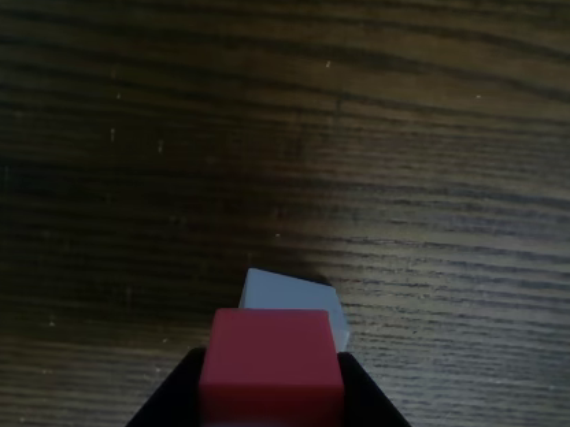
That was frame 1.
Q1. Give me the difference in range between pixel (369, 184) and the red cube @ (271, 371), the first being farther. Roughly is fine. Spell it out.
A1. Forty-four millimetres

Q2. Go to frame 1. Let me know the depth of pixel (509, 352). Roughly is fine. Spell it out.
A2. One hundred thirty-nine millimetres

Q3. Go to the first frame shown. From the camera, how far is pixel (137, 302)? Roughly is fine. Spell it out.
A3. One hundred twenty-nine millimetres

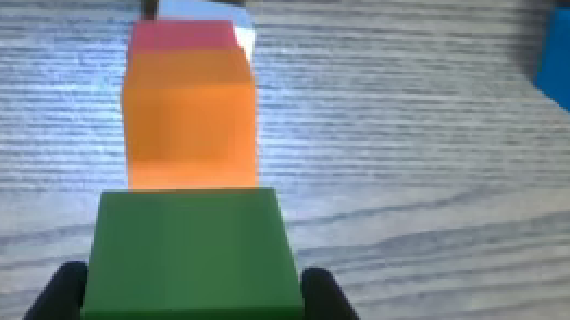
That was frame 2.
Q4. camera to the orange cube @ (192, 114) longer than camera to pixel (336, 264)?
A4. No

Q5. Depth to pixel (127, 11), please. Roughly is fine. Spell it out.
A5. Two hundred two millimetres

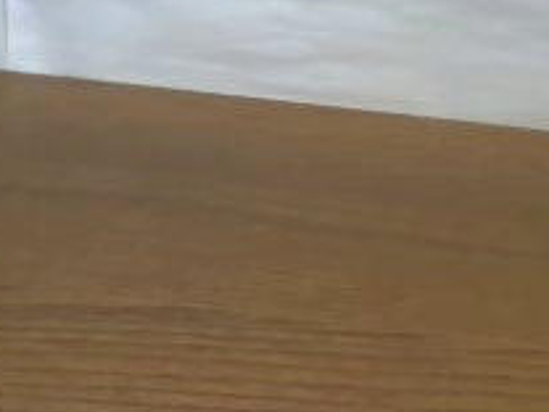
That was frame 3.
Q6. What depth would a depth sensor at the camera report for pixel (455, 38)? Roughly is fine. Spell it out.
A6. Six hundred eleven millimetres

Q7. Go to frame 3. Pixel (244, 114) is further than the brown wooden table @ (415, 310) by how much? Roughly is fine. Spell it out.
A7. One hundred eighty-five millimetres

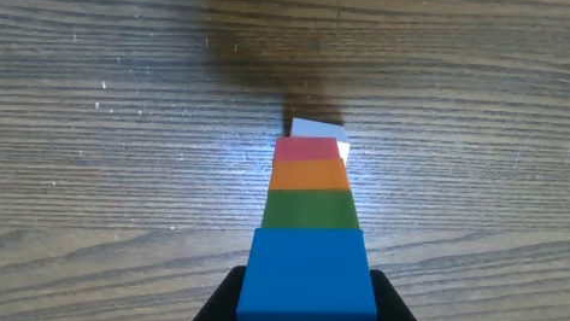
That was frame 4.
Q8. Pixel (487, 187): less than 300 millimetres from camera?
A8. Yes

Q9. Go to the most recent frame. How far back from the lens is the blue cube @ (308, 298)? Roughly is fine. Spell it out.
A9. Seventy-six millimetres

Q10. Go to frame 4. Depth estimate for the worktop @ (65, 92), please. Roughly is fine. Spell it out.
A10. One hundred ninety-six millimetres

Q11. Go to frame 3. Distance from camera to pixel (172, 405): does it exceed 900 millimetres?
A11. No

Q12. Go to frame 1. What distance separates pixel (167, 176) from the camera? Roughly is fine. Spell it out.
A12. One hundred twenty-one millimetres

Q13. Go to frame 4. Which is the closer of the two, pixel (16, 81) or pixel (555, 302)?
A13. Pixel (16, 81)

